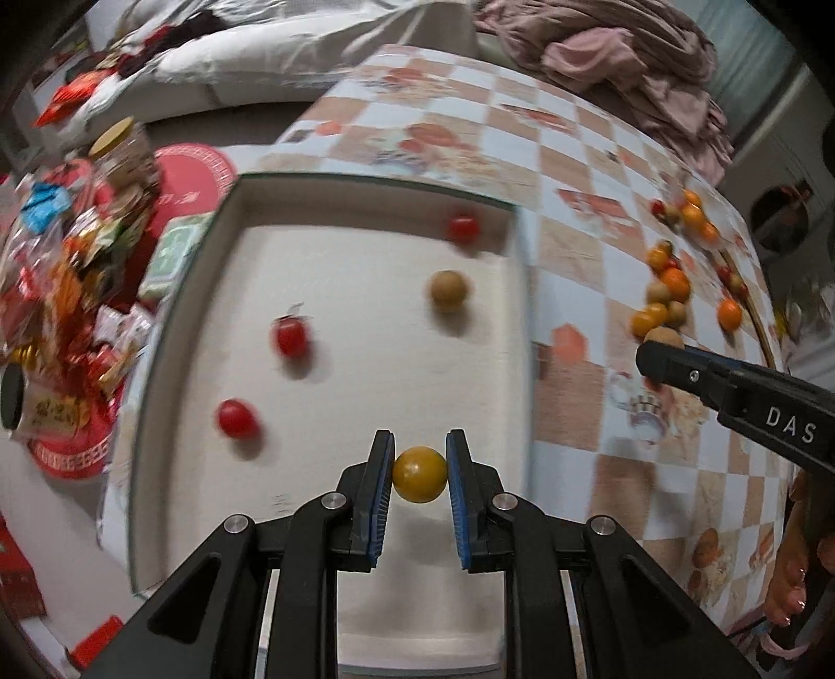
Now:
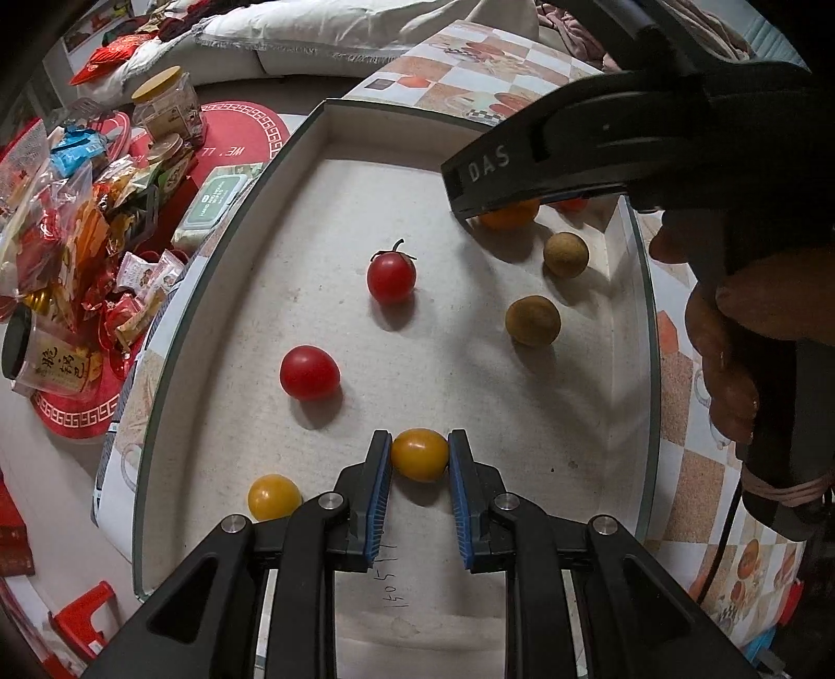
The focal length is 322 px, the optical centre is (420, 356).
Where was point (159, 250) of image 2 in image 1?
[129, 303]
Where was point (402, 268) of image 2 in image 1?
[298, 329]
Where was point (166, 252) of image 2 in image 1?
[135, 304]
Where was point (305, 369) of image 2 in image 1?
[234, 417]
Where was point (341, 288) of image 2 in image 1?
[259, 348]
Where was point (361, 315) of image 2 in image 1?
[273, 369]
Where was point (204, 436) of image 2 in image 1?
[173, 471]
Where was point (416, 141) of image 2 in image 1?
[319, 200]
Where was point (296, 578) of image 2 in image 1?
on the gripper
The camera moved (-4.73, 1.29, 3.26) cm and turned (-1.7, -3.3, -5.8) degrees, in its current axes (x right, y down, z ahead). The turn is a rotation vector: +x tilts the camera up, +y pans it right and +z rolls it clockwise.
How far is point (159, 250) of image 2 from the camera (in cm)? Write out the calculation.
Same point in image 1: (129, 303)
Lens distortion: too large to triangulate
Depth ≈ 30.3 cm
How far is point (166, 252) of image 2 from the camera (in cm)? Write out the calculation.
Same point in image 1: (135, 304)
Lens distortion: too large to triangulate
Depth ≈ 29.5 cm
